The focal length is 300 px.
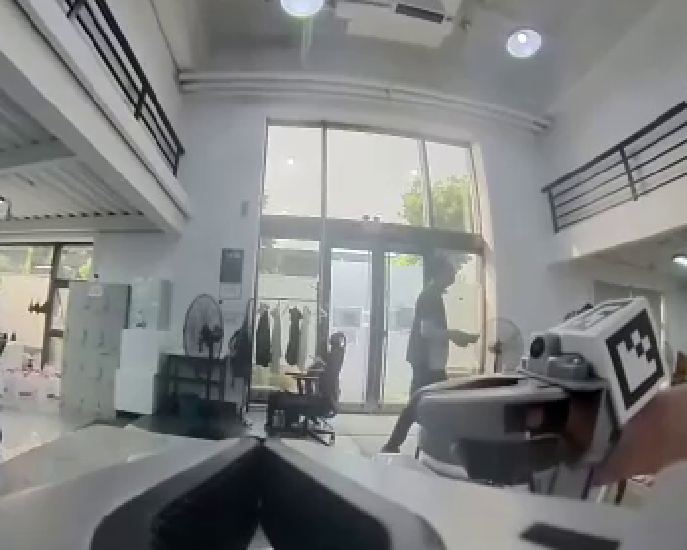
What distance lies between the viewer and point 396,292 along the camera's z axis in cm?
452.1

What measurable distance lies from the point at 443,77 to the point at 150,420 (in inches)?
262.94

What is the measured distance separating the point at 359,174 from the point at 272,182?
4.521 feet

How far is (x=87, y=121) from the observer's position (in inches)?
57.58

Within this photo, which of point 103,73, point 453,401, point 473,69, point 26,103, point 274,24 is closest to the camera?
point 453,401

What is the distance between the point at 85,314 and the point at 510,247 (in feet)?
20.483

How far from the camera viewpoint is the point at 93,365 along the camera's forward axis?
265.0 cm

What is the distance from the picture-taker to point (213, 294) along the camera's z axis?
360.8 cm

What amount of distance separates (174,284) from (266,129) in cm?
281.3

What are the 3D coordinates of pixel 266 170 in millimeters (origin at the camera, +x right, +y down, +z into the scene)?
(-1114, -1620, 4349)

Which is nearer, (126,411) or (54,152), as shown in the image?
(54,152)

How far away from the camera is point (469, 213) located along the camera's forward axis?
5.139 meters

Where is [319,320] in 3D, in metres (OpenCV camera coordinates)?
(-0.288, 0.577, 3.788)

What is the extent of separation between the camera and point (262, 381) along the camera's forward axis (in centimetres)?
364.3

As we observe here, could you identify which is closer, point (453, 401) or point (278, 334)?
point (453, 401)

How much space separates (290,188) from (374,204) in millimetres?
1323

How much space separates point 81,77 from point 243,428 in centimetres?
350.9

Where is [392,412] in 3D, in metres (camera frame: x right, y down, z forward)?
(0.773, 1.956, 4.146)

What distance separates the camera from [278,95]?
14.153ft

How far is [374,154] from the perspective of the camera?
4.894 m

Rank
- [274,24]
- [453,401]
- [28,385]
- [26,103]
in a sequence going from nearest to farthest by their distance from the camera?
[453,401] → [26,103] → [28,385] → [274,24]

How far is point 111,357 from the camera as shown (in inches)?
107.67

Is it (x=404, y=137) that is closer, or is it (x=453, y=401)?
(x=453, y=401)
